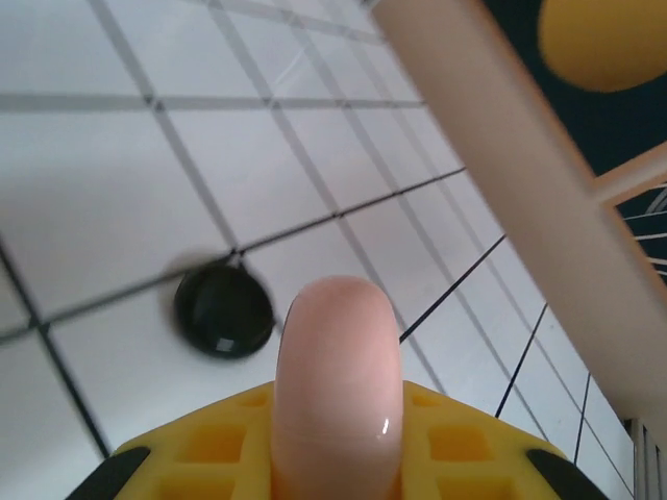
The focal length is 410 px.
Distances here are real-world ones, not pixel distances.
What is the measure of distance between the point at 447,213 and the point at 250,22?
26.3 cm

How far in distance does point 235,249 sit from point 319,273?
2.40 inches

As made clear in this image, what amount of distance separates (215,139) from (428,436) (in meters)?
0.232

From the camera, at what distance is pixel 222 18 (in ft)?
1.058

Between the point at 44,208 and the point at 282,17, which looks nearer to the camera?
the point at 44,208

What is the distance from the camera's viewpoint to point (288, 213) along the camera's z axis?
27.3cm

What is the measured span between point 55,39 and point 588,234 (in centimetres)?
58.8

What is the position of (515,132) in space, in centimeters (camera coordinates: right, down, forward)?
(24.9, -16.2, 55.5)

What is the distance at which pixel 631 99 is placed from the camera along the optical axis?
1.573ft

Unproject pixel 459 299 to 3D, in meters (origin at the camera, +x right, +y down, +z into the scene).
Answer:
(0.115, 0.043, 0.373)

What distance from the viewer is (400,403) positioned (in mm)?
68

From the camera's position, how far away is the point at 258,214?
0.836 ft

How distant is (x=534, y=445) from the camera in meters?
0.067

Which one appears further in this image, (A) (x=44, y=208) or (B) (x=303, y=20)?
(B) (x=303, y=20)

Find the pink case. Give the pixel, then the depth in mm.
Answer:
(336, 386), 61 mm

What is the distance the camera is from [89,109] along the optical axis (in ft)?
0.682

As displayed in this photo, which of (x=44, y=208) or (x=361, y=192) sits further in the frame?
(x=361, y=192)

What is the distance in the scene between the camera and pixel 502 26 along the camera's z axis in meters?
0.533
